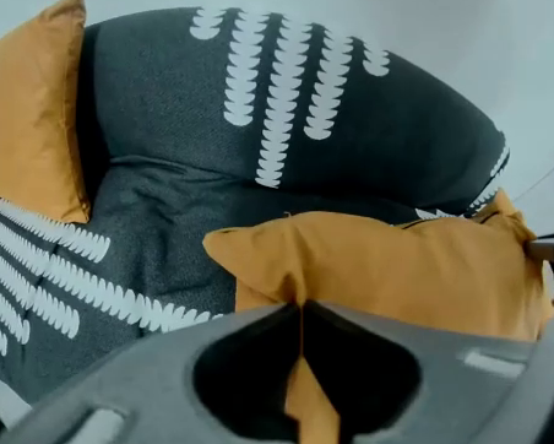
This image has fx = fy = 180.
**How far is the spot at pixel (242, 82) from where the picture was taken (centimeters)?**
Depth: 23.9 centimeters.

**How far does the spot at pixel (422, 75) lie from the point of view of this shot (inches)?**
The spot at pixel (422, 75) sits about 8.3 inches away.

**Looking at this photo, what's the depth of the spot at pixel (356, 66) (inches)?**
Maybe 8.3 inches.

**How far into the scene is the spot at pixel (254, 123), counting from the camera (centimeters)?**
About 28.1 centimeters from the camera.

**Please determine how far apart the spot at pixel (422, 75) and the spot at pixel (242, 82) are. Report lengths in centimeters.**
I get 31.3 centimeters.

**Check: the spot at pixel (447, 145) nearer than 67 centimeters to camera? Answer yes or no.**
Yes.

